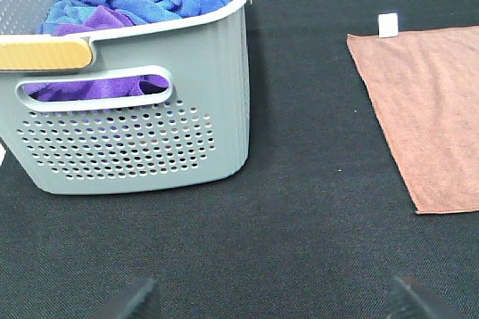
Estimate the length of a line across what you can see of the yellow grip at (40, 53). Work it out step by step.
Physical size ≈ 2.6 cm
Endpoints: (40, 35), (40, 70)
Size in pixels = 70 - 35 = 35 px
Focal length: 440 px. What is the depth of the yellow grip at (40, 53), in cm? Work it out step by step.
Distance from the camera = focal length * physical size / size in pixels = 440 * 2.6 / 35 = 32.7 cm
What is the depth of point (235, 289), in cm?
39.5
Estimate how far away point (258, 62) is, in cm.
62.5
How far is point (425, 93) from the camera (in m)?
0.57
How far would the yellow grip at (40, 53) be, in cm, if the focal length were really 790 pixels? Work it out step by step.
Distance from the camera = focal length * physical size / size in pixels = 790 * 2.6 / 35 = 58.7 cm
